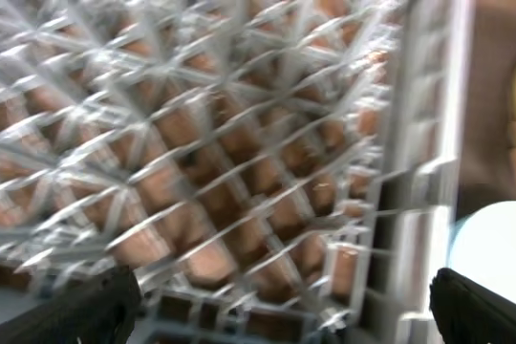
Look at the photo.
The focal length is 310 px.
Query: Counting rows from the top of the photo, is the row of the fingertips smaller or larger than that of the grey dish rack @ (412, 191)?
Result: larger
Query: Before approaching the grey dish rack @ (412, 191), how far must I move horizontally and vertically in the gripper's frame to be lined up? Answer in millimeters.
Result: right by 91mm; down by 37mm
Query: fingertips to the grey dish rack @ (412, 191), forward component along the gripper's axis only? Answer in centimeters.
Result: 12.1cm
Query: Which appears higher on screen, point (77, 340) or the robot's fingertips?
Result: the robot's fingertips
